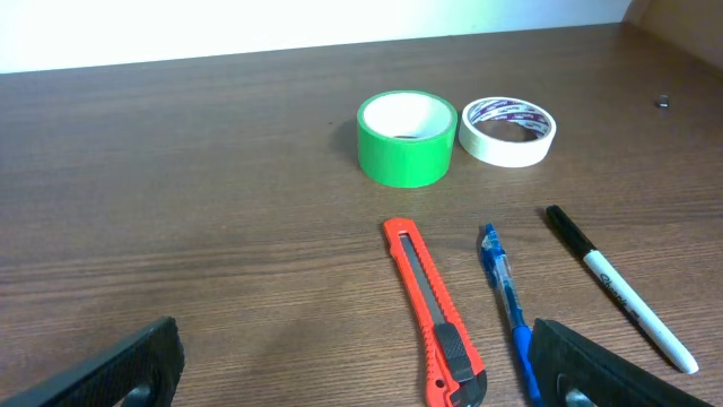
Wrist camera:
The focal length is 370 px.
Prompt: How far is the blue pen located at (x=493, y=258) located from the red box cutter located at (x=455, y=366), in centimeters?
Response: 9.0 centimeters.

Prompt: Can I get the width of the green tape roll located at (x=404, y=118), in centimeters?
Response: 8.2 centimeters.

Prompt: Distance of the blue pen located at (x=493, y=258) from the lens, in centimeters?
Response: 26.6 centimeters.

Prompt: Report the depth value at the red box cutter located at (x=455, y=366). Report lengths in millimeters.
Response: 207 millimeters.

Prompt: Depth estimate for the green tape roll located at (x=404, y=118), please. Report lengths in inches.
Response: 14.7 inches.

